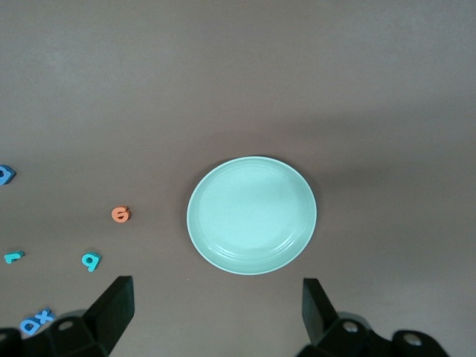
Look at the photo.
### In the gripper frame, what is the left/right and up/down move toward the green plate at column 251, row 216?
Right: 1.3 inches, then down: 1.3 inches.

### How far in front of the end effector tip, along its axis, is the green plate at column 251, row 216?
Roughly 11.6 inches.

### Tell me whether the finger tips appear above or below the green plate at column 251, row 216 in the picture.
Below.

